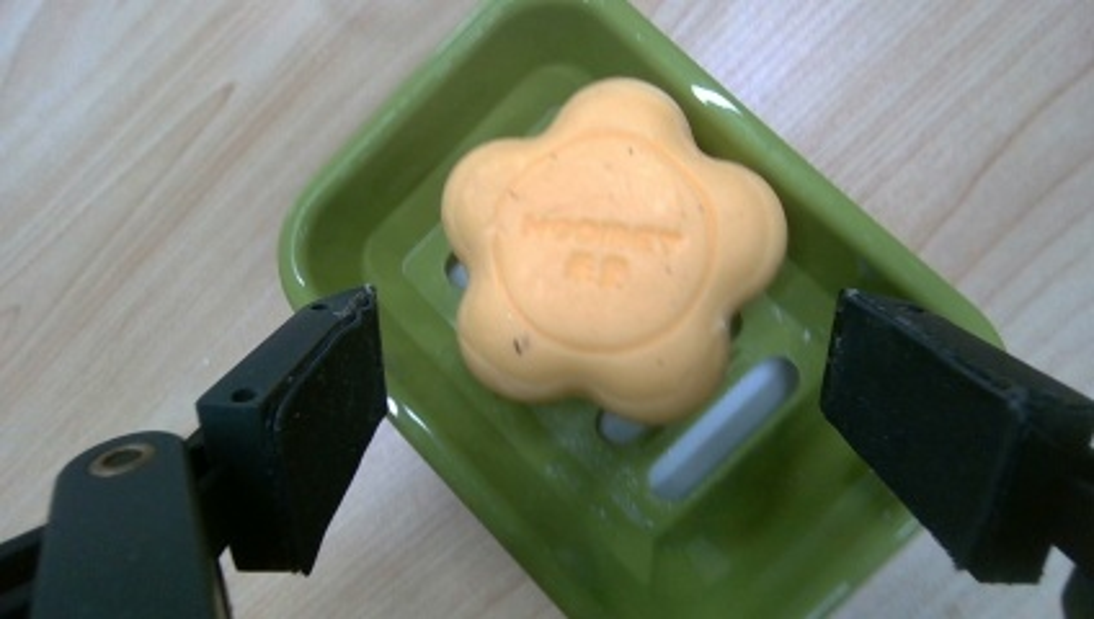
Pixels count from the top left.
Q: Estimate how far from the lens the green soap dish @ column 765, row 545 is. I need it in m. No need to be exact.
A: 0.11
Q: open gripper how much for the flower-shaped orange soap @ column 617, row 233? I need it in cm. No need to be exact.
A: 6
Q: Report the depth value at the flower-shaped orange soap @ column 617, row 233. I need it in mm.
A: 96
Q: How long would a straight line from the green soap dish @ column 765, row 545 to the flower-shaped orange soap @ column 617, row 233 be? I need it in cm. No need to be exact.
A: 7
